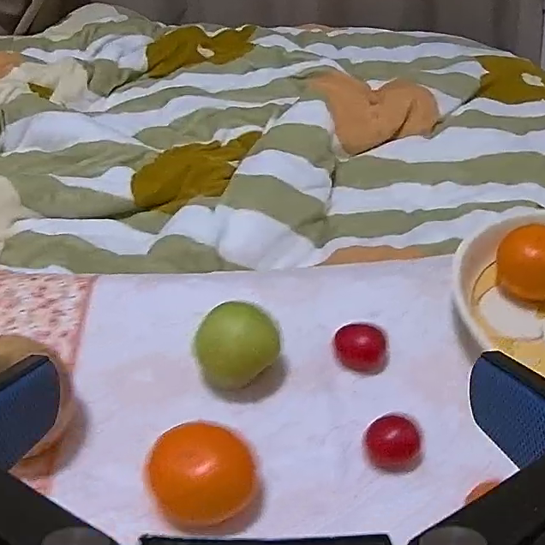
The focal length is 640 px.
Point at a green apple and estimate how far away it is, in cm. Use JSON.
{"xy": [235, 344], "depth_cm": 37.3}
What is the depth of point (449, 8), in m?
1.54
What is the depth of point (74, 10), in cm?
137.5
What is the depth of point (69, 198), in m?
0.85
